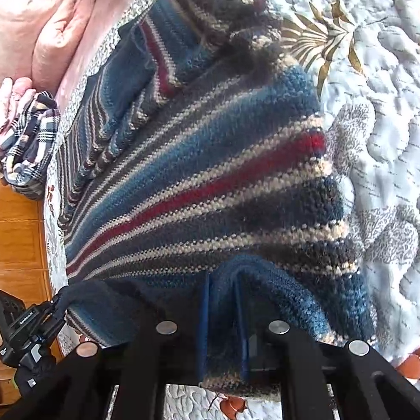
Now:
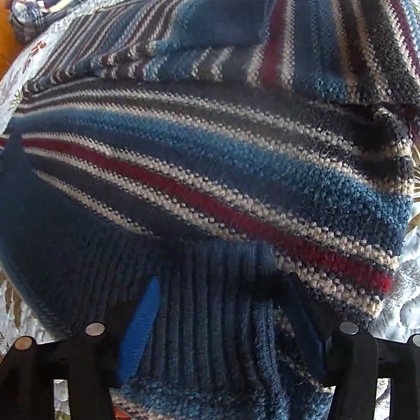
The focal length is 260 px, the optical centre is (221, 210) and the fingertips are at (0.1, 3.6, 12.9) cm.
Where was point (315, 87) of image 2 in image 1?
[189, 68]
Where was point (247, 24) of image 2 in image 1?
[138, 68]
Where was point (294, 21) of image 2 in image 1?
[160, 37]
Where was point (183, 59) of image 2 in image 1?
[124, 124]
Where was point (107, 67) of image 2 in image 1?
[91, 167]
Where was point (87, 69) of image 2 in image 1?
[83, 179]
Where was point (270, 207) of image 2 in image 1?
[217, 165]
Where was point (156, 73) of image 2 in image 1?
[117, 146]
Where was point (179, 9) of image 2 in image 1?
[100, 95]
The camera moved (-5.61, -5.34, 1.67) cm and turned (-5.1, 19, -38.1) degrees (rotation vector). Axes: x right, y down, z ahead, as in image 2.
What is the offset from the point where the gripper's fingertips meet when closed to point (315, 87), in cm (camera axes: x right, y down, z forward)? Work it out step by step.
Same point in image 1: (189, 68)
Lens distortion: large, but it has little effect on this depth
With the camera's turn undone = (189, 68) rotated by (5.1, -19, 38.1) degrees = (214, 15)
Shift in x = 214 - 315 = -101 px
Pixels from centre = 214 - 221 = -7 px
Depth = (focal length * move right - pixels from centre * move ahead) / shift = (260 * (-5.61) - (-7) * 1.67) / (-101) = (-1458.6 - (-11.69)) / (-101) = -1446.91 / (-101) = 14.3 cm
Right of the camera: about 5.9 cm
Down from the camera: about -7.7 cm
From the fingertips = (right, down, depth) - fingertips = (5.9, -7.7, 14.3) - (0.1, 3.6, 12.9) = (5.8, -11.3, 1.4) cm
Would closing now pinch that exact spot? no
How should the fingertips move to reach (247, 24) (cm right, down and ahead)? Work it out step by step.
Same point in image 1: (138, 68)
Lens distortion: large, but it has little effect on this depth
With the camera's turn undone = (138, 68) rotated by (5.1, -19, 38.1) degrees = (169, -35)
Shift in x = 169 - 247 = -78 px
Pixels from centre = 169 - 221 = -52 px
Depth = (focal length * move right - pixels from centre * move ahead) / shift = (260 * (-5.61) - (-52) * 1.67) / (-78) = (-1458.6 - (-86.84)) / (-78) = -1371.76 / (-78) = 17.6 cm
Right of the camera: about 2.2 cm
Down from the camera: about -15.5 cm
From the fingertips = (right, down, depth) - fingertips = (2.2, -15.5, 17.6) - (0.1, 3.6, 12.9) = (2.1, -19.1, 4.7) cm
Would closing now pinch that exact spot? no
